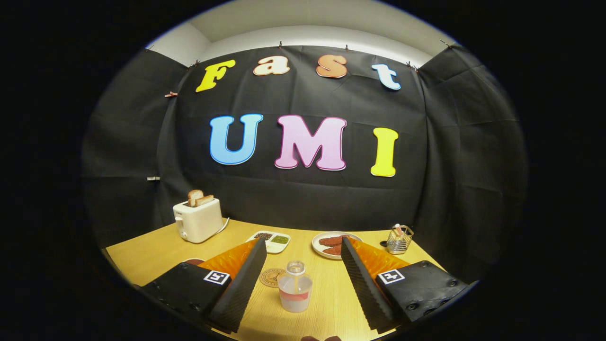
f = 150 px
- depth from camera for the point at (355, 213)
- ~741 millimetres.
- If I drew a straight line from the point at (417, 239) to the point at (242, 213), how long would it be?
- ~1090 millimetres.
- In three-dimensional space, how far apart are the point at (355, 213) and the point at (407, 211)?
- ~345 millimetres.
